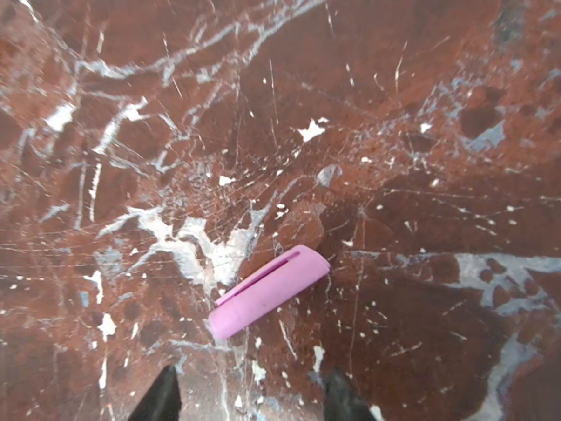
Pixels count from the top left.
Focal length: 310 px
### Judging by the image, how wide do you think the pink cap is?
0.018 metres

### Figure out the length of the pink cap.
Looks like 0.058 metres.

